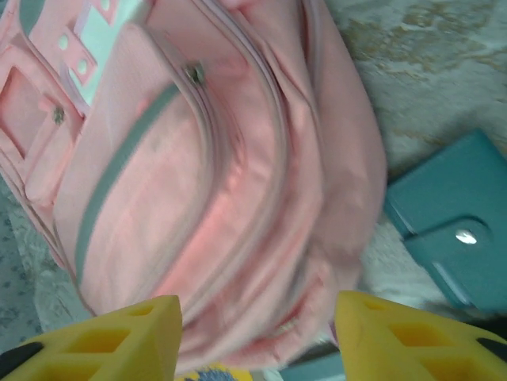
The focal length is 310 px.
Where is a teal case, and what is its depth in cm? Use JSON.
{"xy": [451, 230], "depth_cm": 20.2}
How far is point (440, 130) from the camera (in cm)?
21.1
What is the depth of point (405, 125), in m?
0.22
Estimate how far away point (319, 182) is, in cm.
17.1
